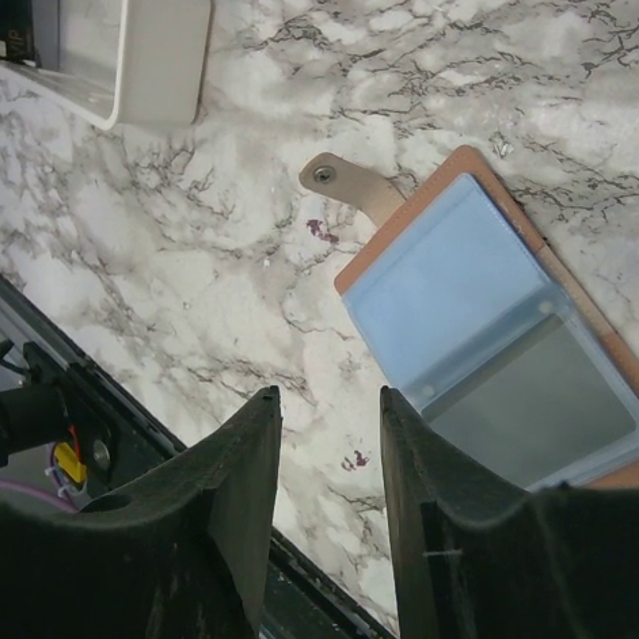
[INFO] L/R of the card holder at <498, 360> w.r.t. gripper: Right
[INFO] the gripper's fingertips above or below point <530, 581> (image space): Above
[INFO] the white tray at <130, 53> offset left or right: 11.7 centimeters to the left
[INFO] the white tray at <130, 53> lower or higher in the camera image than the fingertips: Higher
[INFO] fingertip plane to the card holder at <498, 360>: 5.8 centimeters
